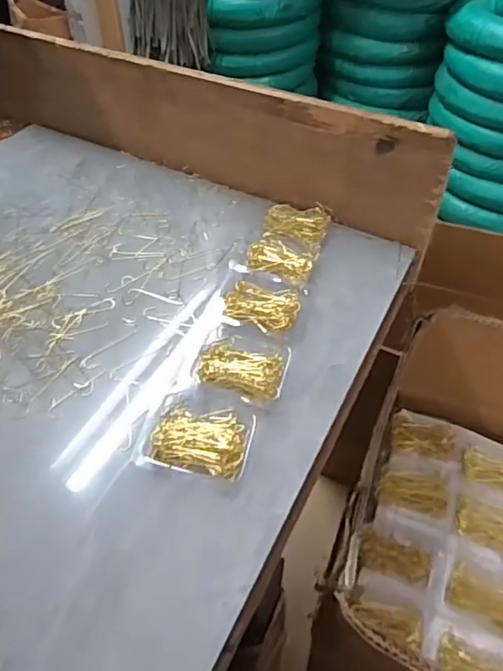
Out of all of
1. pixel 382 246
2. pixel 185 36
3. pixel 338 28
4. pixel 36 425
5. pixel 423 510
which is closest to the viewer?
pixel 36 425

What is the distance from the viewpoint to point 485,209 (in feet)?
4.891

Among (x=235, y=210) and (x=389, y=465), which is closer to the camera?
(x=235, y=210)

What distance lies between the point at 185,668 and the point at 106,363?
0.243m

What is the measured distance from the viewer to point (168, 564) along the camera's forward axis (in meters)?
0.410

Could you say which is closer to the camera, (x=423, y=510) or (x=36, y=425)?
(x=36, y=425)

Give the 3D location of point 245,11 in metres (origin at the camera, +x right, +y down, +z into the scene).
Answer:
(-0.012, -0.948, 1.440)

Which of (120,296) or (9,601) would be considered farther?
(120,296)

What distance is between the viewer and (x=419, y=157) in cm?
53.0

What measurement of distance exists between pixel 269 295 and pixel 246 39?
51.12 inches

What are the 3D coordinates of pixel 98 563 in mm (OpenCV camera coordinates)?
(-109, 154, 411)

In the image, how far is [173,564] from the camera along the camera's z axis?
41.0 centimetres

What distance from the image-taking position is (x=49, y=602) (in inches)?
15.62

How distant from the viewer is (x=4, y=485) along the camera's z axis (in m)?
0.436

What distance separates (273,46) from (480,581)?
4.931ft

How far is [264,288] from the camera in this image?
54.8 cm

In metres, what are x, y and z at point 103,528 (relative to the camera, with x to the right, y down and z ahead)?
(-0.109, 0.136, 0.423)

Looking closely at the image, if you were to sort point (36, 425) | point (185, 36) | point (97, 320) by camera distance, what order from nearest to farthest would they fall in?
point (36, 425), point (97, 320), point (185, 36)

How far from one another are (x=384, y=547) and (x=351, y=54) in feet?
4.929

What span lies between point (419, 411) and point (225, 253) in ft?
1.179

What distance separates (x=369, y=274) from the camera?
579mm

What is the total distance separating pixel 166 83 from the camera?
2.032 ft
